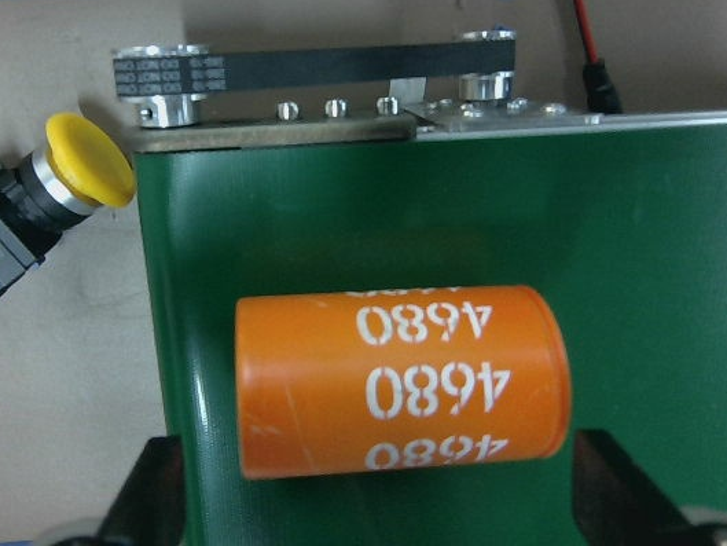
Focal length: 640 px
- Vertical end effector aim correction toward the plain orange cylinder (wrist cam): Up
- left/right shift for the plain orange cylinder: Right: 0.004 m
